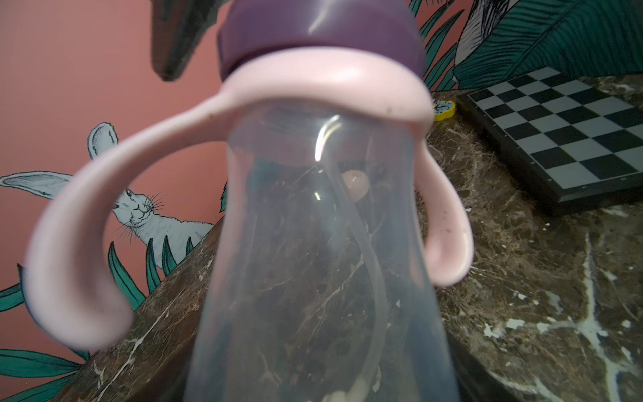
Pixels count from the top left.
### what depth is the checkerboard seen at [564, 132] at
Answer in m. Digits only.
0.305

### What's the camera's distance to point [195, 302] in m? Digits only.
0.409

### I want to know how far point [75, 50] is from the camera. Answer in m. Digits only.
0.384

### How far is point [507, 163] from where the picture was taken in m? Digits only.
0.333

